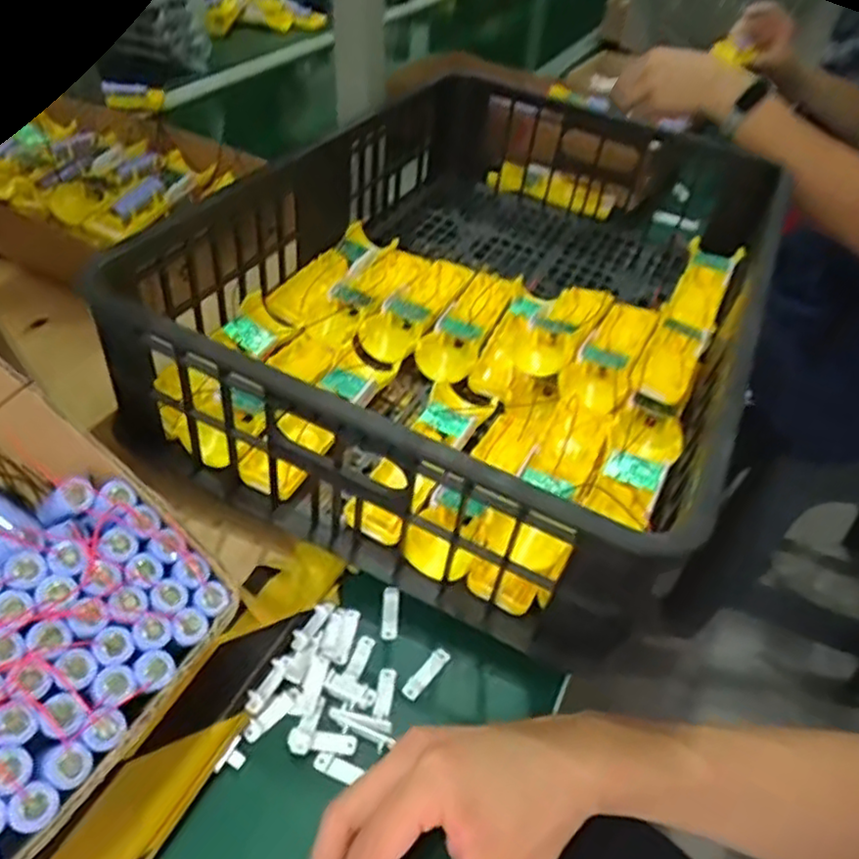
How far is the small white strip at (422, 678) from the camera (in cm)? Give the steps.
Endpoints: (446, 651), (405, 697)
True span: about 3.8 cm
Span in pixels = sqrt((446 - 405)^2 + (697 - 651)^2) = 62 px
Focal length: about 690 px
Distance from the camera = focal length * true span / span in pixels = 690 * 3.8 / 62 = 42.3 cm
